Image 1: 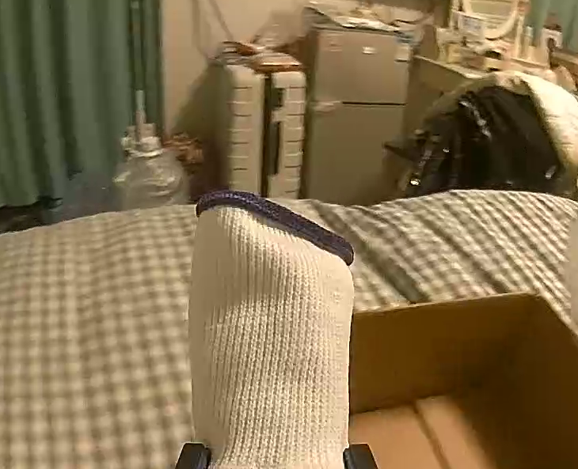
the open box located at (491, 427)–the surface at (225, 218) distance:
351 millimeters
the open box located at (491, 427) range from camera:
357 millimeters
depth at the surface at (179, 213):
586 millimeters
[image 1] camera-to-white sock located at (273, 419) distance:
94 millimeters
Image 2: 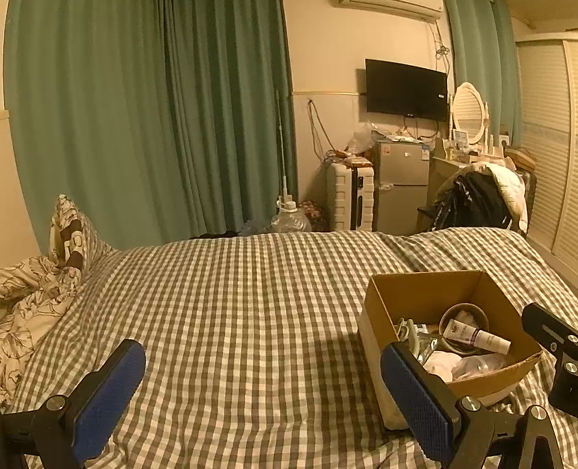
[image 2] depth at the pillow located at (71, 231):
483 millimeters
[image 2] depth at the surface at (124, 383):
79 millimeters
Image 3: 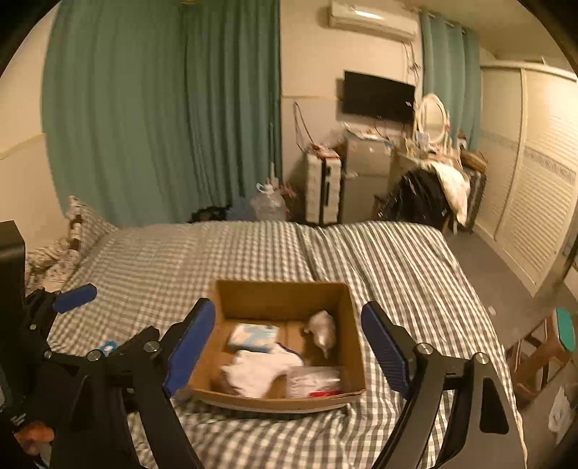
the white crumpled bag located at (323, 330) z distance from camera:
339 millimeters
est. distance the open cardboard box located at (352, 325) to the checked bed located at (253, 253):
325 millimeters
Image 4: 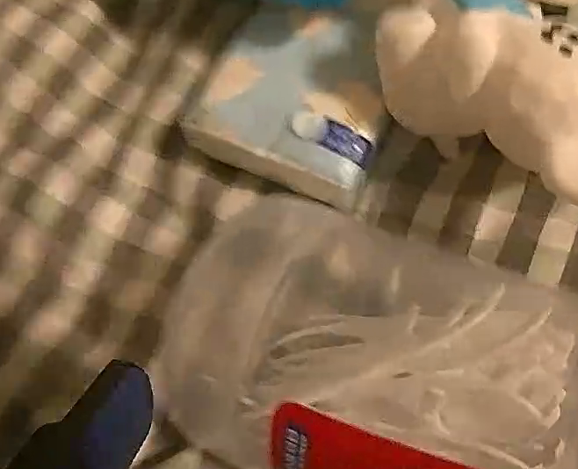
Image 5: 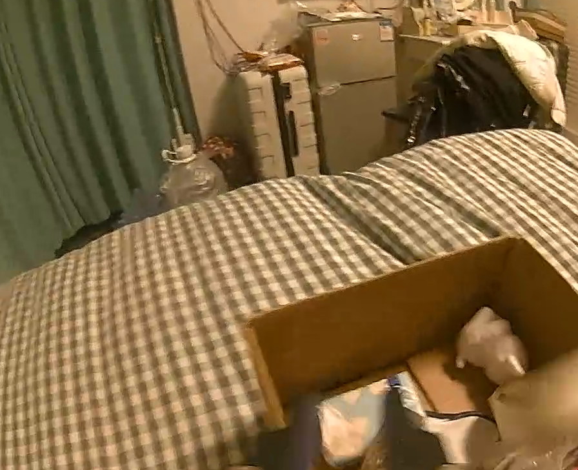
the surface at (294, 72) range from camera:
1560 millimeters
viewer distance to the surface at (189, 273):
426 millimeters
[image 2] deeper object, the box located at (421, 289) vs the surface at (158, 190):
the surface at (158, 190)
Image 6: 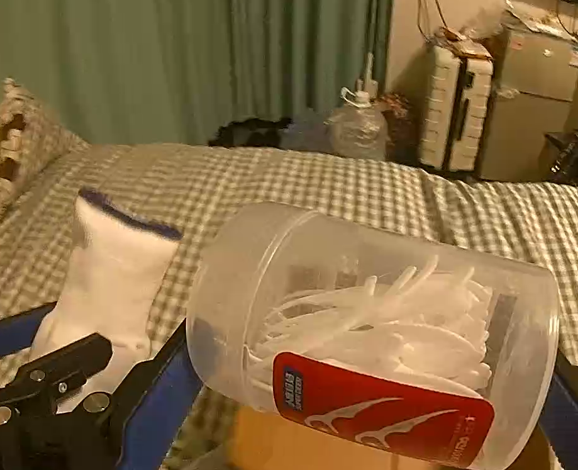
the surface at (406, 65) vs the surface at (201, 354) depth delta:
1770 millimeters
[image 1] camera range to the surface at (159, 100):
2004 millimeters
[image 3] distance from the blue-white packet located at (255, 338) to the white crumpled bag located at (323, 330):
111 millimeters
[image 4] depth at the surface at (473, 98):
113 millimeters
